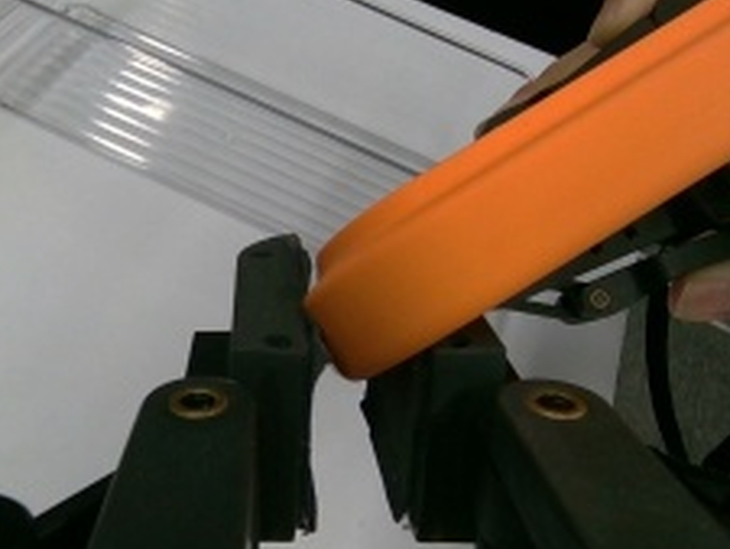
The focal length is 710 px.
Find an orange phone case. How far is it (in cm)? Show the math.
Position in the image: (514, 167)
Endpoints: (584, 77), (661, 201)
Apparent size = sqrt((661 - 584)**2 + (201 - 77)**2) = 146 px
True size ~ 1.7 cm
Distance from the camera = focal length * true size / apparent size = 710 * 1.7 / 146 = 8.3 cm
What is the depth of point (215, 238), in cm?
33.9
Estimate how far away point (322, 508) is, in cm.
27.8
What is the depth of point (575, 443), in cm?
6.9
